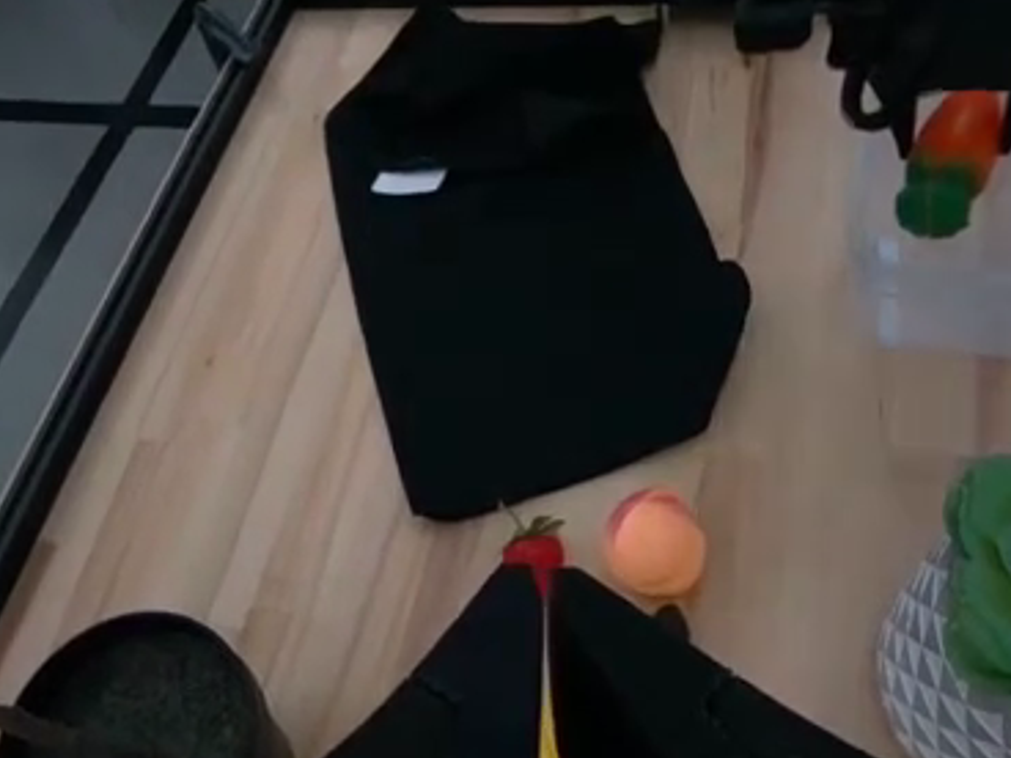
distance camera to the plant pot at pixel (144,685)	15.6in
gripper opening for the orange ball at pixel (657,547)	1.9in
